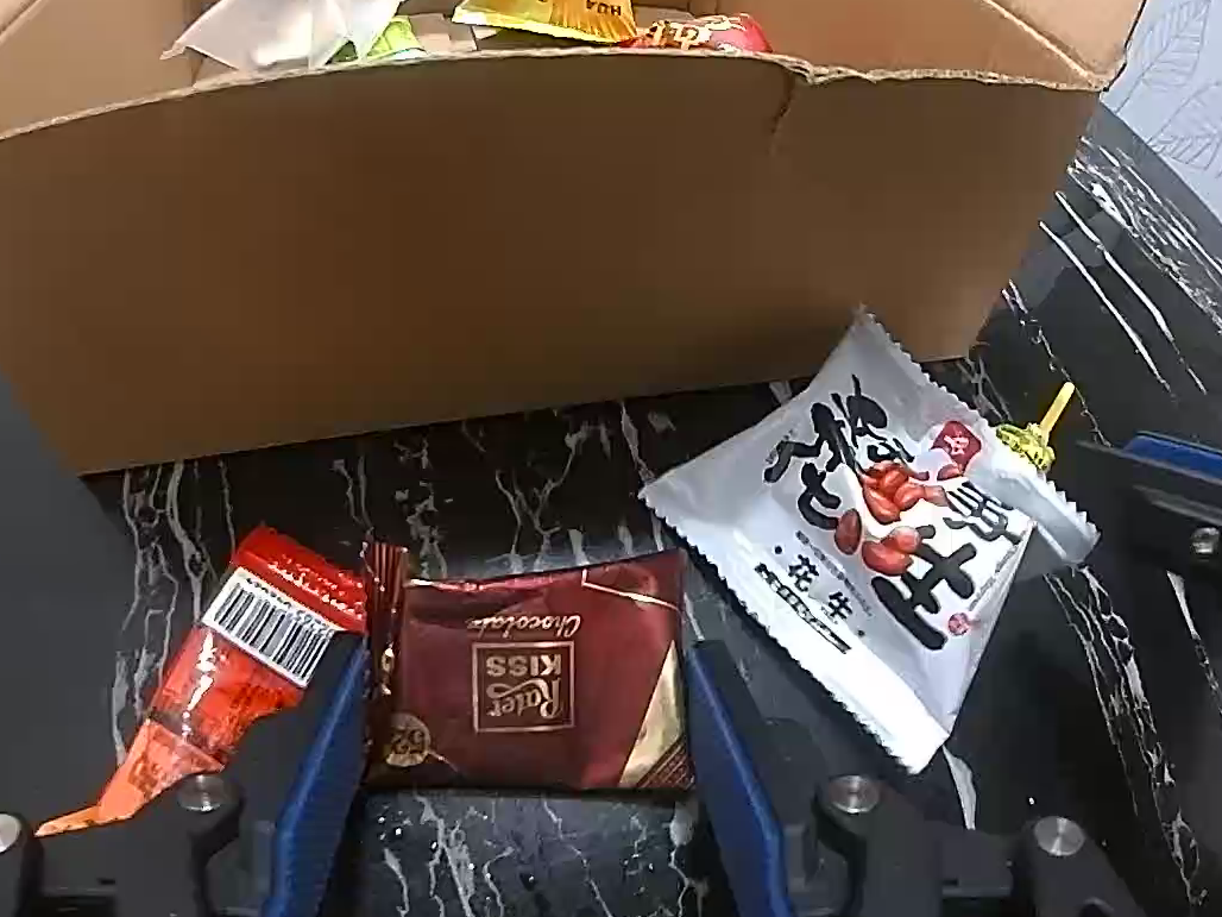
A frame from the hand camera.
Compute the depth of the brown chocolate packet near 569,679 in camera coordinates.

115mm

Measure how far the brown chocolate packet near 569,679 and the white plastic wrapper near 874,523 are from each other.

62mm

